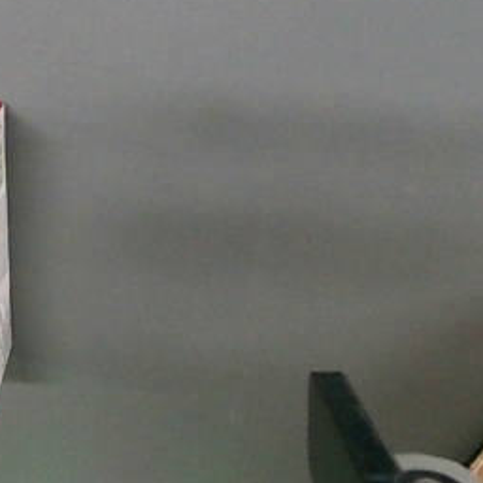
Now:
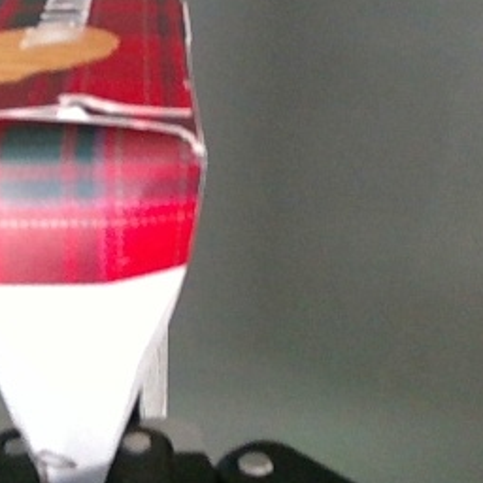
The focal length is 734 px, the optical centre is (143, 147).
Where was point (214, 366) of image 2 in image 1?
[108, 408]
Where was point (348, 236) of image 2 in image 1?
[198, 304]
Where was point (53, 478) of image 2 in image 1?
moved
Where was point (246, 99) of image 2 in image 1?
[124, 205]
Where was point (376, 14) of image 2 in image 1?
[204, 151]
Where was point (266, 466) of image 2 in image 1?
on the gripper
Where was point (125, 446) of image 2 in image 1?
on the gripper
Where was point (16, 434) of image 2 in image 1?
on the gripper
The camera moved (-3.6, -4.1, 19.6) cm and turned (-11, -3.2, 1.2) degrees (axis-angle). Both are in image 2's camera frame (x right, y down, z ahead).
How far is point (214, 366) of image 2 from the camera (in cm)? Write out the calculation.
Match in image 1: (108, 408)
Lens distortion: small
Without the rotation = (108, 408) rotated by (11, 3.2, -1.2) degrees = (154, 258)
Parallax in y = 258 - 366 = -108 px
Pixels from centre = 258 - 147 = 111 px
Depth = (focal length × move down - pixels from centre × move ahead) / parallax = (734 × (-4.1) - 111 × 19.6) / (-108) = (-3009.4 - 2175.6) / (-108) = -5185 / (-108) = 48.0 cm
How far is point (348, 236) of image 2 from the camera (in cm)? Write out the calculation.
Match in image 1: (198, 304)
Lens distortion: small
Without the rotation = (198, 304) rotated by (11, 3.2, -1.2) degrees = (240, 160)
Parallax in x = 240 - 348 = -108 px
Pixels from centre = 240 - 143 = 97 px
Depth = (focal length × move right - pixels from centre × move ahead) / parallax = (734 × (-3.6) - 97 × 19.6) / (-108) = (-2642.4 - 1901.2) / (-108) = -4543.6 / (-108) = 42.1 cm
